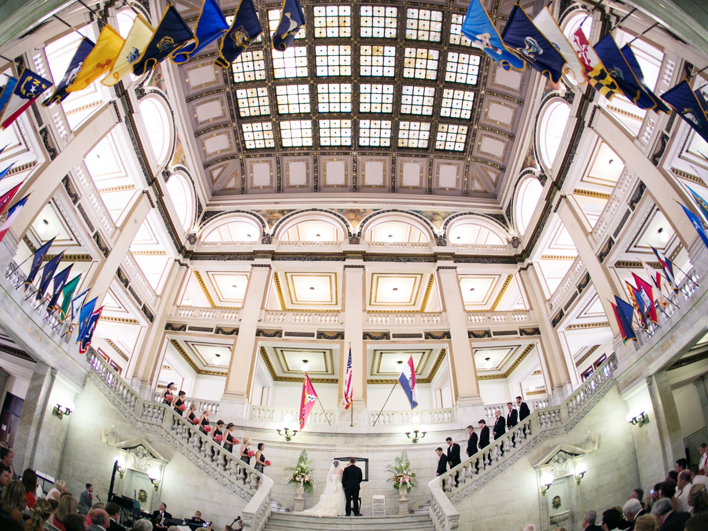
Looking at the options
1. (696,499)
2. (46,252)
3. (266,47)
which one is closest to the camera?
(696,499)

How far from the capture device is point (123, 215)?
1703 cm

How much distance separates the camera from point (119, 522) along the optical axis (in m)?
8.21

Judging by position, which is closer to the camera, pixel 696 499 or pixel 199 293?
pixel 696 499

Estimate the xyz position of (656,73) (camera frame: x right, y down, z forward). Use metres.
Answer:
(9.29, -5.90, 14.05)

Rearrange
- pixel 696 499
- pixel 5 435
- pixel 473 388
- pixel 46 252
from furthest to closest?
pixel 473 388 > pixel 5 435 > pixel 46 252 > pixel 696 499

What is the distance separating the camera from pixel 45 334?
11.3 m

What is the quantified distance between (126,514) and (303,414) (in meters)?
6.02

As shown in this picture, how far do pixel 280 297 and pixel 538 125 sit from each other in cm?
1437

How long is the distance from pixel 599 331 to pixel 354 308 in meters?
10.1

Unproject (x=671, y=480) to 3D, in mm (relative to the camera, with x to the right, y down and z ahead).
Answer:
(4515, 3057, 6492)

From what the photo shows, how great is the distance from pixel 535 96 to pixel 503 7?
12.8 feet

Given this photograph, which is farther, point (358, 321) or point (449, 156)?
point (449, 156)

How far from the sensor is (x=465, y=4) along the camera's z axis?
19401 millimetres

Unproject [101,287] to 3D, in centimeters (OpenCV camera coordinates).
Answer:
(-854, 75, 1509)

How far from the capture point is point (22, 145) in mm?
12275

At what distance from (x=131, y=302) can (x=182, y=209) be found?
6.04 meters

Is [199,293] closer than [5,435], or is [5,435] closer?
[5,435]

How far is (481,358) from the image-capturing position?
826 inches

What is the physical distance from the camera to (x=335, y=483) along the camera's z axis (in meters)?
10.8

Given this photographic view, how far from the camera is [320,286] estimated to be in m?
22.7

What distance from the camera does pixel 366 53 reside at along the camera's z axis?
20842mm

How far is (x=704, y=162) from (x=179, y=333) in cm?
1906
